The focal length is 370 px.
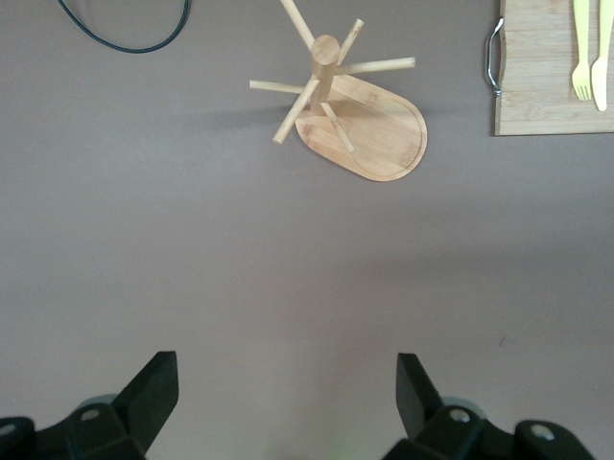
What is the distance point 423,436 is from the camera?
99mm

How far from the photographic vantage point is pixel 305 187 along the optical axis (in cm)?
61.9

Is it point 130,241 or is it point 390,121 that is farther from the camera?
point 130,241

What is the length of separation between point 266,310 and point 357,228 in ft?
0.70

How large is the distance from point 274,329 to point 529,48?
616mm

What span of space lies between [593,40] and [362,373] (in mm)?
654

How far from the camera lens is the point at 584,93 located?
580mm

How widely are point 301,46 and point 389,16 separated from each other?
14.4cm

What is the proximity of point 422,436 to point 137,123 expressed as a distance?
2.089 ft

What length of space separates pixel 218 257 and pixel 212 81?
0.29 meters

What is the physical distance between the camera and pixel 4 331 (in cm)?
65.6

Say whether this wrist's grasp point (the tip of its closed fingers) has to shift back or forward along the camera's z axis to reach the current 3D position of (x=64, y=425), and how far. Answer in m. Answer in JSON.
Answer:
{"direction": "back", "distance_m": 0.061}

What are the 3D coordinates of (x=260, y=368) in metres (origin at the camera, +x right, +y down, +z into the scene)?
(-0.090, 0.243, 0.670)

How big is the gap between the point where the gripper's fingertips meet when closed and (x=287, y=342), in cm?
51.6

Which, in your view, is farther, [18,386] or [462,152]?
[18,386]

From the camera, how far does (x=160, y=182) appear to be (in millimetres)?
617

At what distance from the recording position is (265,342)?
662mm

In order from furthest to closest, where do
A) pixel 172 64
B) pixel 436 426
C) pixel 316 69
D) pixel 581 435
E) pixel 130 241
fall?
1. pixel 581 435
2. pixel 130 241
3. pixel 172 64
4. pixel 316 69
5. pixel 436 426

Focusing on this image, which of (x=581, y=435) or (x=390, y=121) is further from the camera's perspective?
(x=581, y=435)

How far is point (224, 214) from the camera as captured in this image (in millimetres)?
626

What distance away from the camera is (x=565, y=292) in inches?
25.56

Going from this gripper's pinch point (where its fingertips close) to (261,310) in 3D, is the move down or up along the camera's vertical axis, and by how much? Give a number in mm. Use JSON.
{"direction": "down", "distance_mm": 71}

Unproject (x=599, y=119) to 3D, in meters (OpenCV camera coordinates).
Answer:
(0.462, -0.184, 0.590)

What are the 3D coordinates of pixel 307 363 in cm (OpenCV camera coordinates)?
(-0.5, 23.4, 66.9)

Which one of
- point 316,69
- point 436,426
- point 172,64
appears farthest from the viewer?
point 172,64

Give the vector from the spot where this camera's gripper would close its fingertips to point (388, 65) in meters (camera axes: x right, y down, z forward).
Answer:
(0.084, -0.222, 0.187)

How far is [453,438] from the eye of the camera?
9.6 centimetres
